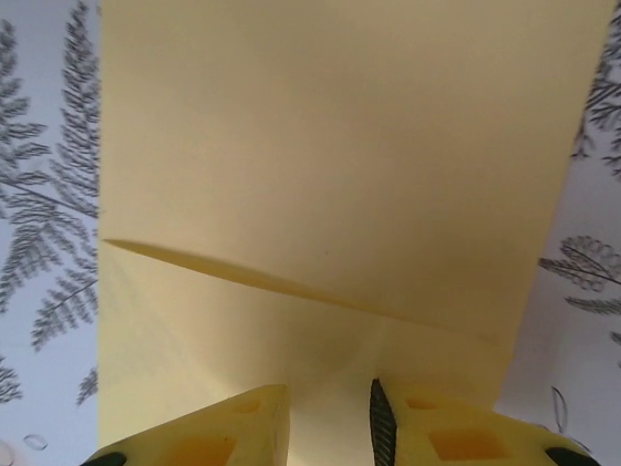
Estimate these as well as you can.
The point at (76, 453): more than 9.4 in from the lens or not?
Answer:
no
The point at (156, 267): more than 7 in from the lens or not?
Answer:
no
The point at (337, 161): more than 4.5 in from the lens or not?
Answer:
no
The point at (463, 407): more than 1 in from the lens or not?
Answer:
yes
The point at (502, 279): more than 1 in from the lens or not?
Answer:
yes
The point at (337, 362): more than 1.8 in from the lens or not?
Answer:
yes
